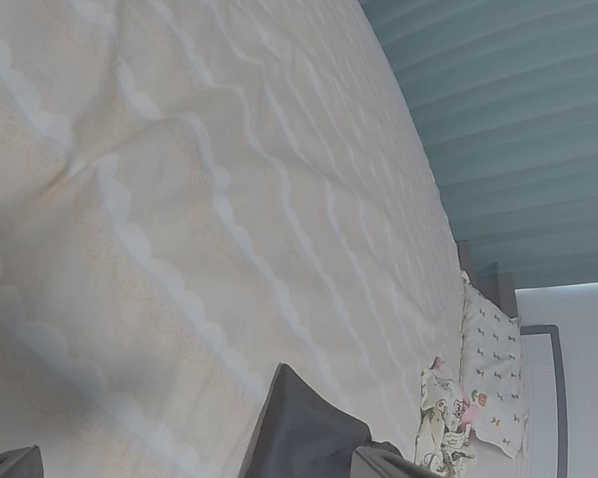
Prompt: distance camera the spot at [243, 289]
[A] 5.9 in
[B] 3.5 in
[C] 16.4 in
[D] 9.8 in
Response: [D]

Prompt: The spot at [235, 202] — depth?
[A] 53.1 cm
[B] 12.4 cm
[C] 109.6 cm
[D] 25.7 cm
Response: [D]

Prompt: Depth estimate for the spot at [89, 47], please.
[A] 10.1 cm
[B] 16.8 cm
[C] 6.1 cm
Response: [B]

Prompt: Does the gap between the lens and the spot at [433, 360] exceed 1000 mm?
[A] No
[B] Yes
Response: [A]

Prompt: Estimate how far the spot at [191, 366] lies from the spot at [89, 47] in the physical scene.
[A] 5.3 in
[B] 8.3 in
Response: [B]

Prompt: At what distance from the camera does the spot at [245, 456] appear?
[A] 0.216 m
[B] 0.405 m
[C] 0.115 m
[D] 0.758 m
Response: [A]

